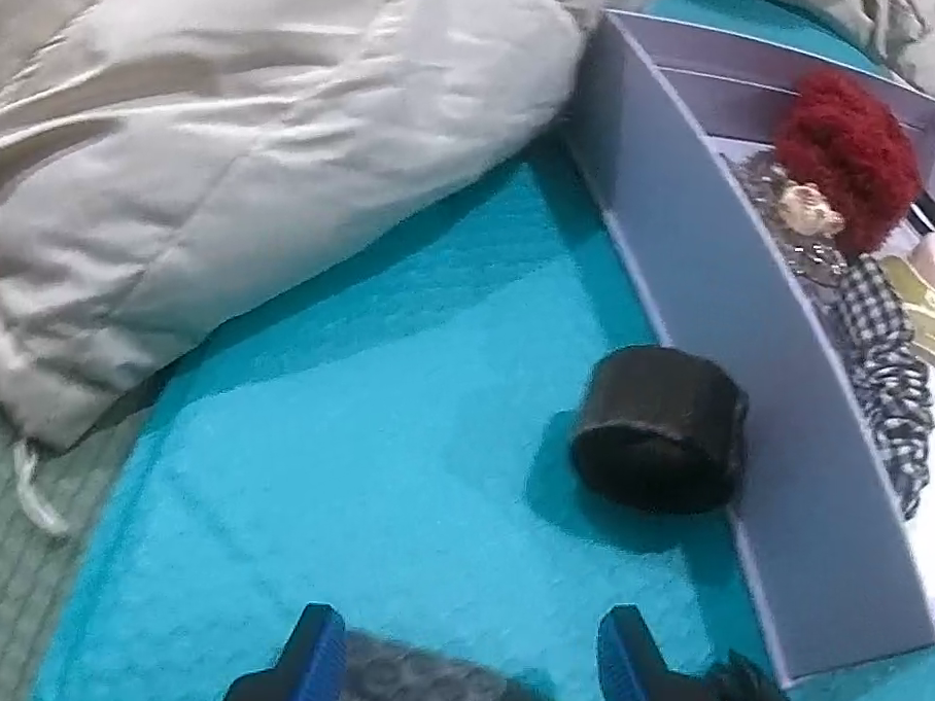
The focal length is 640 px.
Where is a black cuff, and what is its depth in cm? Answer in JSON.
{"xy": [658, 443], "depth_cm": 13.8}
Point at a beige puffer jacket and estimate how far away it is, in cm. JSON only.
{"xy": [153, 51], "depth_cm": 12.1}
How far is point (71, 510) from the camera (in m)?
0.150
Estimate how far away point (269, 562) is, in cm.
14.7
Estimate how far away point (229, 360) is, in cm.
16.7
